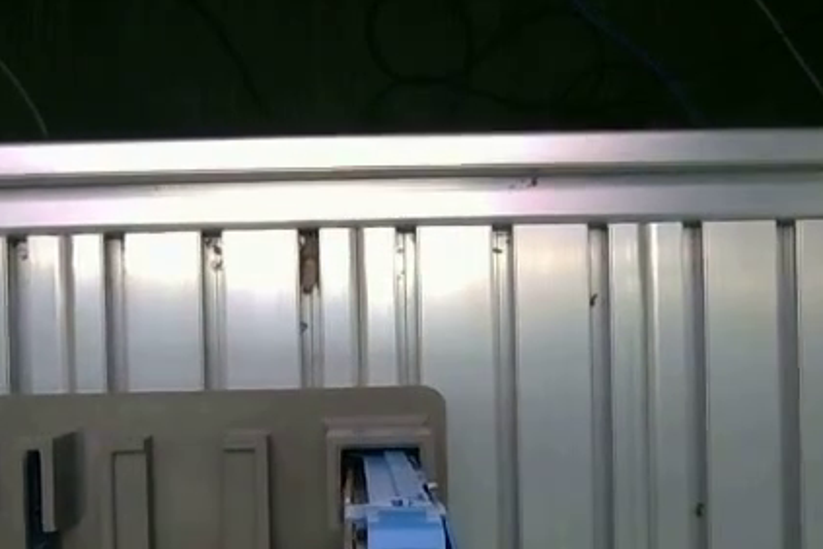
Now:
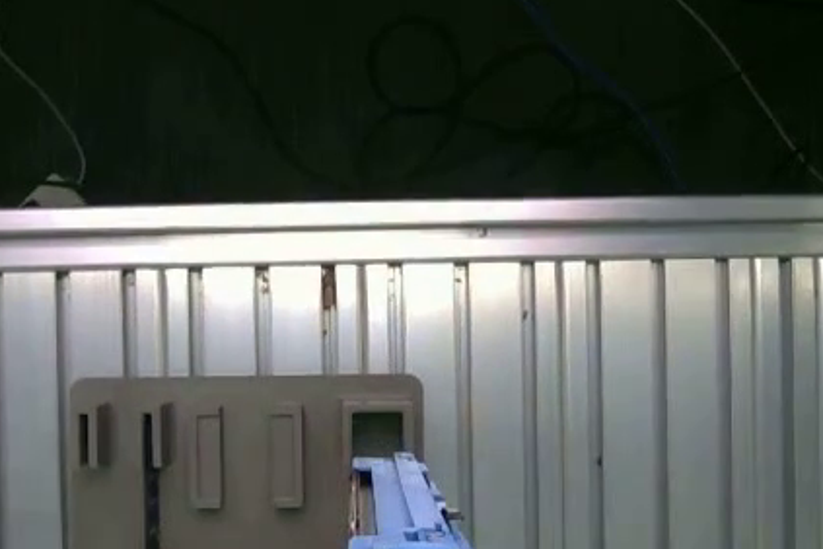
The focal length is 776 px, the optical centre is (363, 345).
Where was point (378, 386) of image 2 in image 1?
[380, 405]
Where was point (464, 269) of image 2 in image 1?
[505, 235]
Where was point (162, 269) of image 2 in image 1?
[66, 235]
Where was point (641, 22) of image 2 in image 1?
out of view
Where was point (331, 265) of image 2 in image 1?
[314, 229]
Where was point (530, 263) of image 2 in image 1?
[601, 226]
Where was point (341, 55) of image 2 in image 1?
[336, 19]
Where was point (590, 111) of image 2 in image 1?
[616, 82]
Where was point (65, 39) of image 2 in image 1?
[24, 2]
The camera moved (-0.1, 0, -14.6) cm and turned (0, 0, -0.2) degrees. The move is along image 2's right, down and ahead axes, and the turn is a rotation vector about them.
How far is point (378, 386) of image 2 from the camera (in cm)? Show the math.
Match in image 1: (380, 405)
Lens distortion: small
Without the rotation = (380, 405) rotated by (0, 0, 0.2) degrees = (380, 405)
Parallax in y = 405 - 386 = 19 px
Pixels from centre = 405 - 345 = 60 px
Depth = (focal length × move down - pixels from centre × move ahead) / parallax = (776 × 0 - 60 × (-14.6)) / 19 = (0 - (-876)) / 19 = 876 / 19 = 46.1 cm
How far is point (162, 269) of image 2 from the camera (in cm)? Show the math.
Match in image 1: (66, 235)
Lens distortion: small
Without the rotation = (66, 235) rotated by (0, 0, 0.2) degrees = (66, 234)
Parallax in x = 66 - 162 = -96 px
Pixels from centre = 66 - 363 = -297 px
Depth = (focal length × move right - pixels from centre × move ahead) / parallax = (776 × (-0.1) - (-297) × (-14.6)) / (-96) = (-77.6 - 4336.2) / (-96) = -4413.8 / (-96) = 46.0 cm
